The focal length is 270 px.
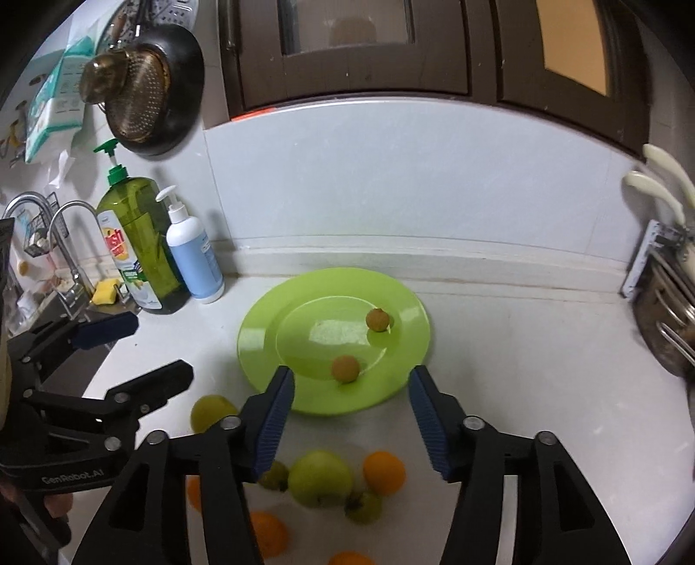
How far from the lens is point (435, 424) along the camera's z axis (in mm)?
81

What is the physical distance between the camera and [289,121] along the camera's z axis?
27.3 cm

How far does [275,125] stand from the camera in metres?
0.277

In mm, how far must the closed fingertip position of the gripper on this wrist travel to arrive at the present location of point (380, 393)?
115

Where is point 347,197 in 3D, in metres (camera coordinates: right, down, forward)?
(-0.005, -0.132, 0.333)

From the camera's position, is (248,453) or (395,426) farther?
(395,426)

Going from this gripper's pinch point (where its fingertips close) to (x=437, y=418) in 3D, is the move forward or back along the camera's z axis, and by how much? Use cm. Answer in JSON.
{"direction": "back", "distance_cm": 4.8}

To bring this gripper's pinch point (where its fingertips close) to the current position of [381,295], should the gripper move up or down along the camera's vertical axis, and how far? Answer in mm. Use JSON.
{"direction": "up", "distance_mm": 40}

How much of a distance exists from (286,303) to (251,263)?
0.119 meters

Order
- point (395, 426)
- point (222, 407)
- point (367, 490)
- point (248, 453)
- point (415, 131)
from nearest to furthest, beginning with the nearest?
point (248, 453) → point (367, 490) → point (222, 407) → point (395, 426) → point (415, 131)

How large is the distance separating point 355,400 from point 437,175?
272mm

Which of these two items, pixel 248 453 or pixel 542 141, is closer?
pixel 248 453

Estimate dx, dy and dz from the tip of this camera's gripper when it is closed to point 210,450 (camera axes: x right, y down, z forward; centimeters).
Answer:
(-4.1, 0.7, -6.9)

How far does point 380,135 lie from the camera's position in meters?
0.274

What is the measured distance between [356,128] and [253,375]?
0.984 feet

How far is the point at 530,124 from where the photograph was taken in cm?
22.0

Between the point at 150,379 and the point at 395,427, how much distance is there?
199 millimetres

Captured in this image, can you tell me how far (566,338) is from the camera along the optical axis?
0.269 m

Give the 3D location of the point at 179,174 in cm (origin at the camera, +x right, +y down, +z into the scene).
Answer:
(-27.2, -19.7, 32.8)

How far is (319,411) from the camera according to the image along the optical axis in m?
0.219

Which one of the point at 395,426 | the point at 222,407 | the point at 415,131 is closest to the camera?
the point at 222,407

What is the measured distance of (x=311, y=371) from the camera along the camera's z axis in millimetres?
269

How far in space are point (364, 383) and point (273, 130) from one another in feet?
1.039

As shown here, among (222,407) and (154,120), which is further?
(154,120)

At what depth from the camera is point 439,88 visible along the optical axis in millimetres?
266

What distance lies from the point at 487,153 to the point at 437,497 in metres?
0.364

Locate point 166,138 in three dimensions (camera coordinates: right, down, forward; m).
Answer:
(-0.268, -0.232, 0.268)
